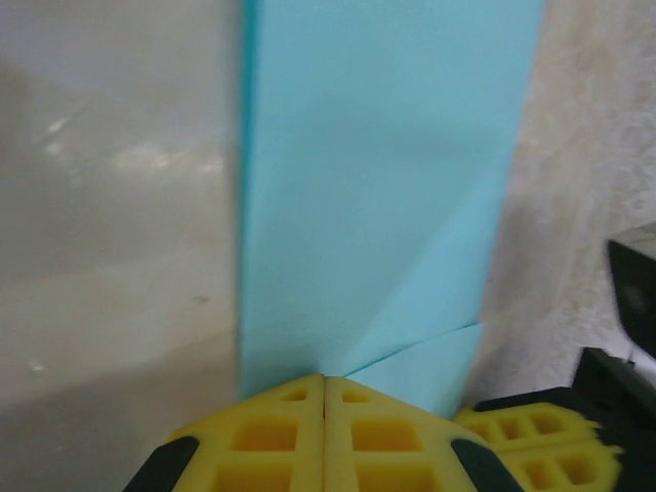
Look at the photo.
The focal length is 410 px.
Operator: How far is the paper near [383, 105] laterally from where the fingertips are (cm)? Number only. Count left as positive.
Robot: -1.3
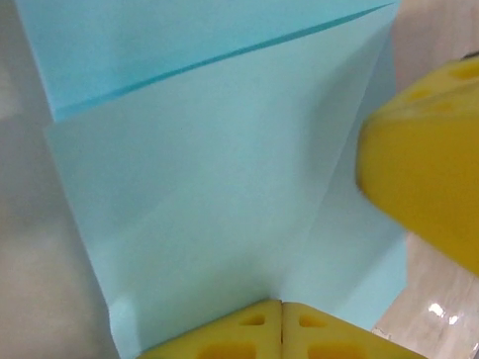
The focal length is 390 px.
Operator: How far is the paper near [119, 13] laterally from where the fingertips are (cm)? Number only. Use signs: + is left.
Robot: 2.5
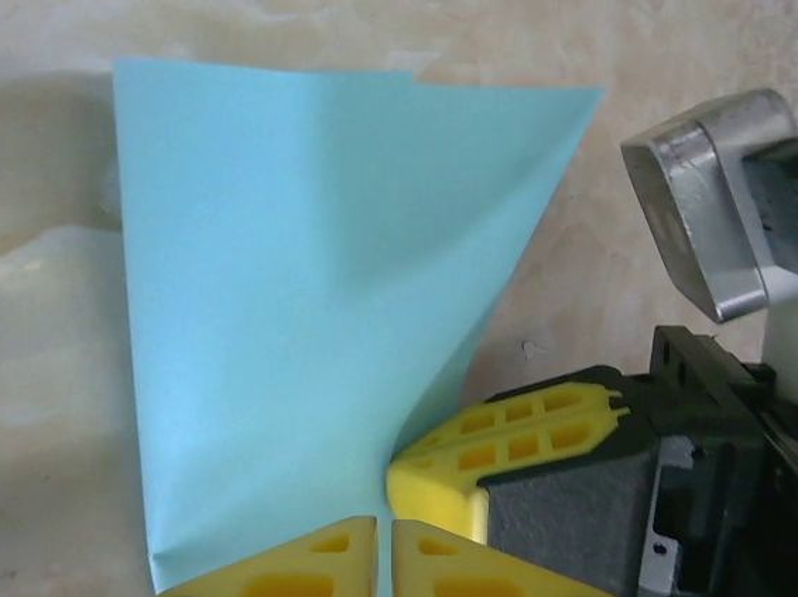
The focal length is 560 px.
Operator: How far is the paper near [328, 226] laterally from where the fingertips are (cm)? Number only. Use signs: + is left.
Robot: 1.4
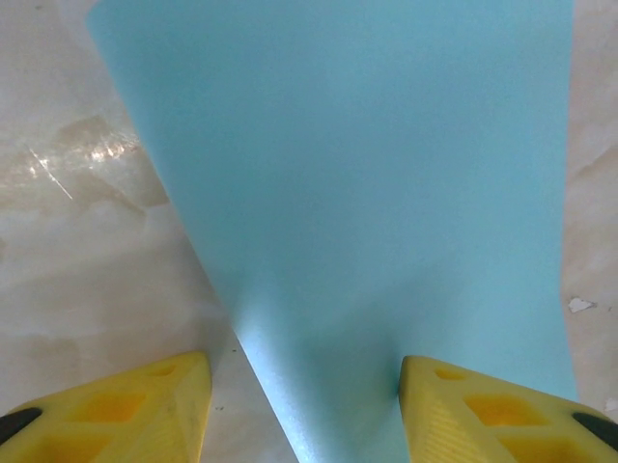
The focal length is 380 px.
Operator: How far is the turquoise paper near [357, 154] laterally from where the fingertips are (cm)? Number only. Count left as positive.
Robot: -1.1
